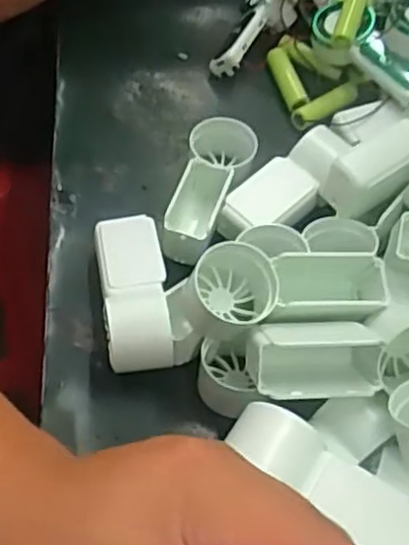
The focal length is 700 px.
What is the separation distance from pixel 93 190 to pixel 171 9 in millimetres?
203

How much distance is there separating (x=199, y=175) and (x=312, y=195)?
0.067m

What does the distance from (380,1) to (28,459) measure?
1.380ft

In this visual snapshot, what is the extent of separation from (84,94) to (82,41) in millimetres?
78

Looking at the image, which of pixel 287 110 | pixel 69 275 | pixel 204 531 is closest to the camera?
pixel 204 531

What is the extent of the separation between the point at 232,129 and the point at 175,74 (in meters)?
0.090

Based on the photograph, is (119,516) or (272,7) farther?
(272,7)

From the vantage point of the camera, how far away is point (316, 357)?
348 millimetres

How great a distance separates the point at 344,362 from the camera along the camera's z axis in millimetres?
347

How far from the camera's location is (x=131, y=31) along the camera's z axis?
0.561 m

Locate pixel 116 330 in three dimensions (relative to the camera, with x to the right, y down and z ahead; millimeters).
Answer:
(-45, 29, 348)

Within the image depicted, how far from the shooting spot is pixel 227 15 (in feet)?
1.807

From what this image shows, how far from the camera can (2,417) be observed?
25.6cm

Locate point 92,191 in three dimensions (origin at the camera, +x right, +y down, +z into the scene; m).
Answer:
(-0.071, -0.050, 0.437)

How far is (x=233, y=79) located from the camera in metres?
0.504

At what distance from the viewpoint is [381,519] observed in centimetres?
28.3

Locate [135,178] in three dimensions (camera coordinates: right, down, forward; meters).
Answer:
(-0.044, -0.058, 0.442)

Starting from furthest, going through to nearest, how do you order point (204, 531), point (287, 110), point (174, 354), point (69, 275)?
point (287, 110), point (69, 275), point (174, 354), point (204, 531)

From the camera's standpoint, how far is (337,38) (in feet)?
1.531

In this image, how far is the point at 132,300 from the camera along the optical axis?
1.168 feet

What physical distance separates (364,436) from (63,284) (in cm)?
17.9

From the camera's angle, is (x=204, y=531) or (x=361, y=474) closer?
(x=204, y=531)

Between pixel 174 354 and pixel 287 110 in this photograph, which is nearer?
pixel 174 354
